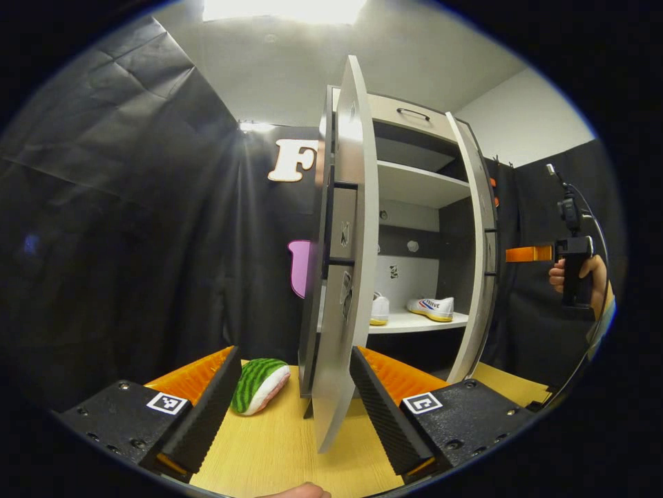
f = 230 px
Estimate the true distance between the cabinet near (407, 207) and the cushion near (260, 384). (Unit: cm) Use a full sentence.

The estimated distance from the cushion near (260, 384) to the cabinet near (407, 207) is 84.1 cm.

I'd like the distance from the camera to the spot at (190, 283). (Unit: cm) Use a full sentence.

Along the camera's viewing axis, the spot at (190, 283) is 76.0 cm out.

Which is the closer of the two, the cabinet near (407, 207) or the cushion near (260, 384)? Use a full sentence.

Between the cabinet near (407, 207) and the cushion near (260, 384), the one more in the foreground is the cushion.

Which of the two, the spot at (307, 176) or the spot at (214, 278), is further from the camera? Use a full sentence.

Between the spot at (307, 176) and the spot at (214, 278), the more distant from the lens is the spot at (307, 176).

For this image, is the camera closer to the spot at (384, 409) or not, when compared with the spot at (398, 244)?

yes

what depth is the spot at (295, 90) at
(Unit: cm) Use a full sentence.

Looking through the camera, the spot at (295, 90) is about 116.9 cm away.

